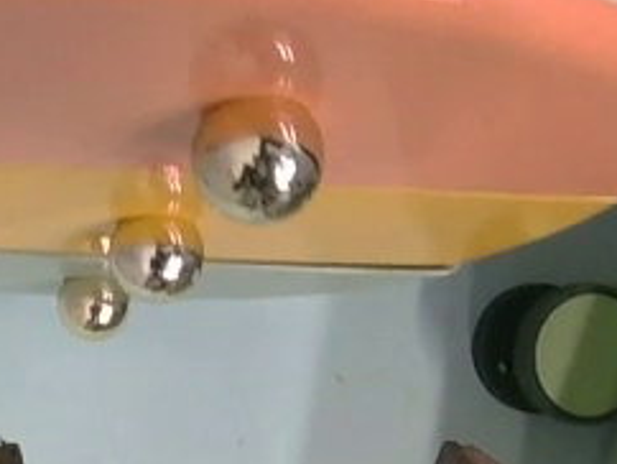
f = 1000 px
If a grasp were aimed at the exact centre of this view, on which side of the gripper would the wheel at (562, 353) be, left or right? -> Right.
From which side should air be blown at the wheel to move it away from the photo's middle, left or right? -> Left.
